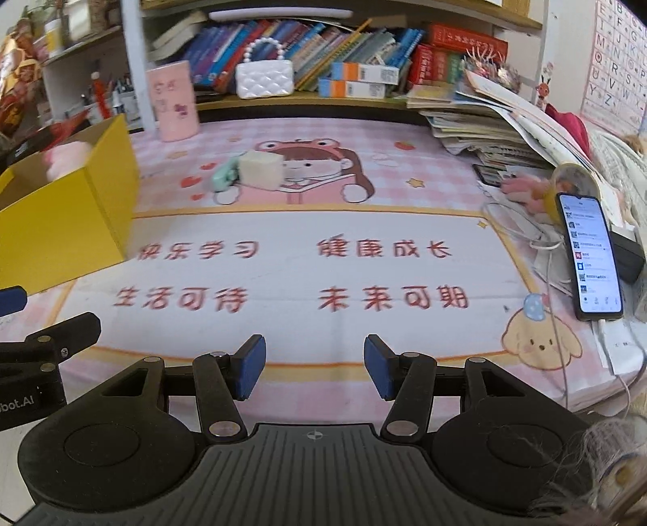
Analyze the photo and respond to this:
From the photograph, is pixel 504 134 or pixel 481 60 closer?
pixel 504 134

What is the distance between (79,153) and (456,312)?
1.476ft

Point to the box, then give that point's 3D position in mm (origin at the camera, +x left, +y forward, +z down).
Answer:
[69,219], at (238, 222, -49)

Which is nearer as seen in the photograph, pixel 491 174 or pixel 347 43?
pixel 491 174

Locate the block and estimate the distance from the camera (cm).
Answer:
(261, 170), 35.6 cm

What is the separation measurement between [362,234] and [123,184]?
299mm

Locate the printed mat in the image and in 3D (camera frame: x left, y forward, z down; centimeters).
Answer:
(303,275), at (0.8, 27.1, 0.6)

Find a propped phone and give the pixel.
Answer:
[590,259]

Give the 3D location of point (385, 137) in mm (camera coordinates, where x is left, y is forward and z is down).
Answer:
(-137, 514, -245)

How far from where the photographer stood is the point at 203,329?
9.09 inches

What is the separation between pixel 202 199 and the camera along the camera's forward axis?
0.364 m

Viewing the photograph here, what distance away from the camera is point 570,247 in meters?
0.248

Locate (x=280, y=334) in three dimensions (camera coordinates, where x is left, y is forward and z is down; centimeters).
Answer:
(2.5, 22.9, 5.0)

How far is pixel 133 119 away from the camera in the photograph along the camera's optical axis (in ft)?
2.214

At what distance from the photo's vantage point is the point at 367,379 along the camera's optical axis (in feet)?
0.664

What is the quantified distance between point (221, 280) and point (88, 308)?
0.147m

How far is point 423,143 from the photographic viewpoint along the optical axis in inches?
19.90

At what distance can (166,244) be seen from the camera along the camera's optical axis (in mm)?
303

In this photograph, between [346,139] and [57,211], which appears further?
[346,139]

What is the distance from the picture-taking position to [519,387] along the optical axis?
6.5 cm

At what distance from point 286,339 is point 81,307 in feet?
0.707
